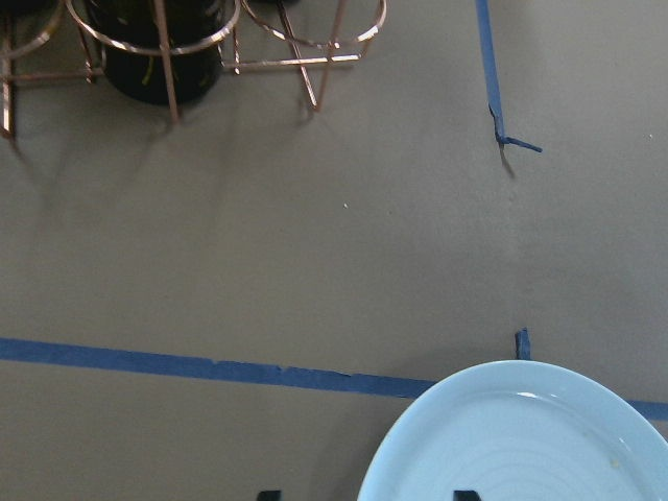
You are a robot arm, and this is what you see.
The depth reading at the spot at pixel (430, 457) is 9.2 inches.
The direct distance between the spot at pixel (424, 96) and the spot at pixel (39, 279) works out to 10.3 inches.
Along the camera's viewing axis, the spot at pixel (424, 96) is 13.4 inches out.
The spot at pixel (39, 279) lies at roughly 9.3 inches from the camera.
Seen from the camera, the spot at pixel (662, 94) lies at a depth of 15.7 inches.
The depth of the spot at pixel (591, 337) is 11.3 inches.
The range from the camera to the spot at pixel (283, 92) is 12.4 inches.
